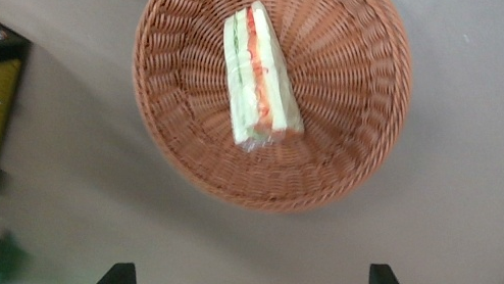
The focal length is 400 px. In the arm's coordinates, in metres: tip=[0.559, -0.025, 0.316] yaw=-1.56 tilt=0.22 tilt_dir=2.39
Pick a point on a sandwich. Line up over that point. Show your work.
Sandwich: at (260, 77)
Spot straight below the gripper: (314, 102)
Offset right in the picture ≈ -0.044 m
Offset up in the picture ≈ 0.041 m
Picture right, in the arm's axes = (cos(yaw), sin(yaw)) = (cos(-1.56), sin(-1.56)) = (0.011, -1.000)
Picture up, in the arm's axes = (-sin(yaw), cos(yaw)) = (1.000, 0.011)
Move = offset right × picture right + offset up × picture up = -0.044 × (0.011, -1.000) + 0.041 × (1.000, 0.011) = (0.041, 0.044) m
Target = tip + move = (0.559, -0.025) + (0.041, 0.044) = (0.600, 0.019) m
Length of the move = √(0.041² + 0.044²) = 0.060 m
Lined up before the move (within 0.02 m)? 0.060 ≥ 0.02, so no
